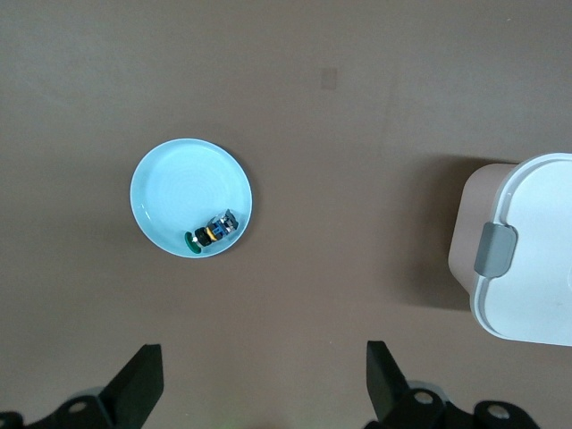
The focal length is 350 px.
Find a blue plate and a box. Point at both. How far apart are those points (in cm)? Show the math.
Blue plate: pixel (173, 192), depth ≈ 54.1 cm
Box: pixel (528, 254), depth ≈ 41.3 cm
Offset across the image ≈ 47.6 cm
Depth offset = 54.1 - 41.3 = 12.8 cm
Total distance = √(offset across the image² + depth offset²) = √(47.6² + 12.8²) = 49.3 cm
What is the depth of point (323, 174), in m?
0.537
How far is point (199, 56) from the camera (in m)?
0.495
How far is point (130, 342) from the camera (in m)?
0.609
